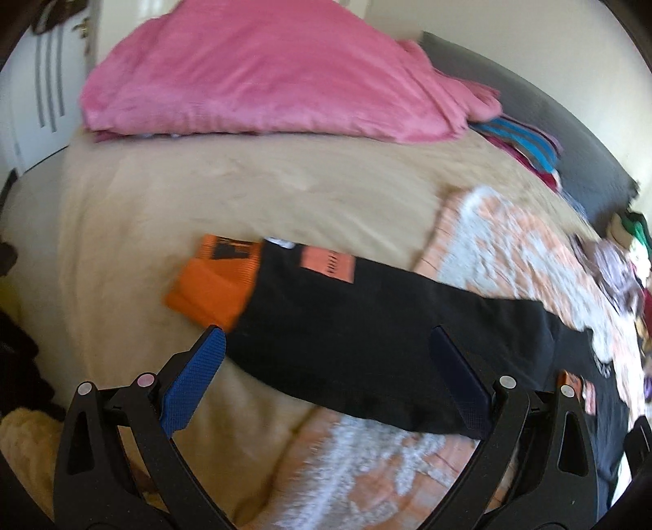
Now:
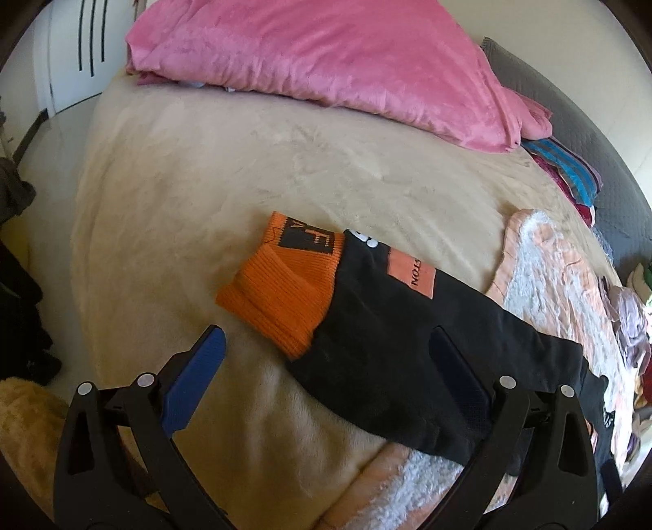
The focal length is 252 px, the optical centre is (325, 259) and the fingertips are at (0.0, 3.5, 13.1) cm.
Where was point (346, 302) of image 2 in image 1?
[266, 294]
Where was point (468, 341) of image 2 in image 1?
[394, 315]
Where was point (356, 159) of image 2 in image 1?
[283, 177]
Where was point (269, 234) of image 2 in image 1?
[200, 251]
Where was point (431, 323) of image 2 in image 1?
[351, 303]
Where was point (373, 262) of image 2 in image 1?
[289, 259]
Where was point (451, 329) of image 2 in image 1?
[373, 306]
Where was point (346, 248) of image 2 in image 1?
[264, 252]
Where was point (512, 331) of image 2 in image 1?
[448, 300]
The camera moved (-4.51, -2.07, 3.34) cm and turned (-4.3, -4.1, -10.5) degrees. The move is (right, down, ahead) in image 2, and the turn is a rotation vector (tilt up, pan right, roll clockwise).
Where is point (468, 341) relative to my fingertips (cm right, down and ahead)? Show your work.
Match in image 1: (394, 315)
Lens distortion: too large to triangulate
Depth ≈ 15.5 cm
Right of the camera ≈ 10.4 cm
Down from the camera ≈ 6.0 cm
Offset = (right, down, depth) − fingertips = (10.4, 6.0, 15.5) − (0.0, 3.5, 13.1) = (10.4, 2.5, 2.4) cm
Would the fingertips close on that exact spot? no
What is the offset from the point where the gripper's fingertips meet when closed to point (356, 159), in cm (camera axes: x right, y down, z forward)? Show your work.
Match in image 1: (283, 177)
Lens distortion: too large to triangulate
Depth ≈ 26.4 cm
Right of the camera ≈ 3.5 cm
Down from the camera ≈ -11.2 cm
Offset = (right, down, depth) − fingertips = (3.5, -11.2, 26.4) − (0.0, 3.5, 13.1) = (3.5, -14.7, 13.3) cm
Would the fingertips close on that exact spot? no
